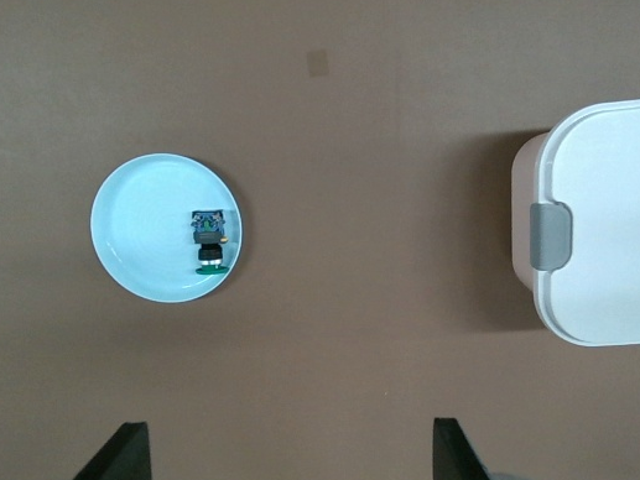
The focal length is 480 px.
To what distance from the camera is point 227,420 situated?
652 millimetres

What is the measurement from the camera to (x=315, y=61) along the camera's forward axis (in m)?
0.569

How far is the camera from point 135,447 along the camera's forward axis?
0.138m

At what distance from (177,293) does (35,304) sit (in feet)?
0.632

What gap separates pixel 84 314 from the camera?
0.627 m

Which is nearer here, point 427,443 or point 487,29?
point 487,29

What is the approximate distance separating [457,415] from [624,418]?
0.232m

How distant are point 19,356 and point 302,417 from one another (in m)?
0.388

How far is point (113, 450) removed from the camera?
0.128 meters

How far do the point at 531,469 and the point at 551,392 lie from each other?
0.119 metres

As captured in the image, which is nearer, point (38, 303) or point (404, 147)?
point (404, 147)

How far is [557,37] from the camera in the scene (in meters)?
0.563

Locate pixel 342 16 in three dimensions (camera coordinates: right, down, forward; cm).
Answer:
(2.6, -26.1, 56.0)

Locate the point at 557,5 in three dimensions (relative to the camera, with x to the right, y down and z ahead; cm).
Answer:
(27.7, -27.4, 55.6)

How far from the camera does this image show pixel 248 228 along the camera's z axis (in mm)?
606

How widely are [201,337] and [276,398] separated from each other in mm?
132

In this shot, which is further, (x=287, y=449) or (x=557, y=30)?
(x=287, y=449)

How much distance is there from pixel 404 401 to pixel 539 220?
0.322 metres

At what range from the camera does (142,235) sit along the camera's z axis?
1.987 ft

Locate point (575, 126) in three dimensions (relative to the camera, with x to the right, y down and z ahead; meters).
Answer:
(0.231, -0.103, 0.431)

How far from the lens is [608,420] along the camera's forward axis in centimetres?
64.9
